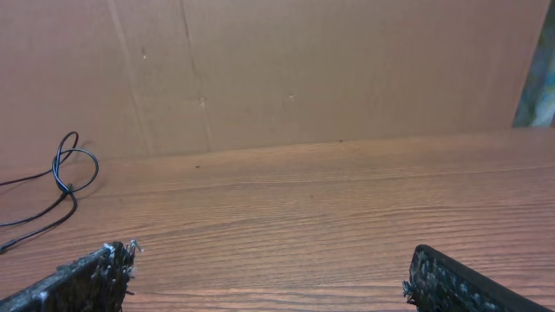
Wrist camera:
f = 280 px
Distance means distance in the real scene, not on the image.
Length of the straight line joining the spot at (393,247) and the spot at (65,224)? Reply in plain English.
From the spot at (393,247) to the spot at (65,224) it is 48.9 cm.
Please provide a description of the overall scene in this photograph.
The photograph shows a largely empty wooden surface with visible grain, bounded at the back by a plain brown upright panel. A thin dark cable lies looped at the left side, and a patch of bluish-green is visible at the far right edge. Two dark, textured gripper fingers extend into view from the lower corners.
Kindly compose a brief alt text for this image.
A gripper's view of a bare wooden surface with a looped dark cable in front of a plain brown panel.
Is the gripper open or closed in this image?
The gripper is open, with its two fingers set wide apart.
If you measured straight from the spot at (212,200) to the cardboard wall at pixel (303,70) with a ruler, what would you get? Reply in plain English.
Going straight from the spot at (212,200) to the cardboard wall at pixel (303,70) covers 31.3 cm.
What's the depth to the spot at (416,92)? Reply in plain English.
From where the picture was taken, the spot at (416,92) is about 58.2 cm away.
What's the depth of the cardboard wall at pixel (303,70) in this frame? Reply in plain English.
The cardboard wall at pixel (303,70) lies at roughly 57.2 cm from the camera.
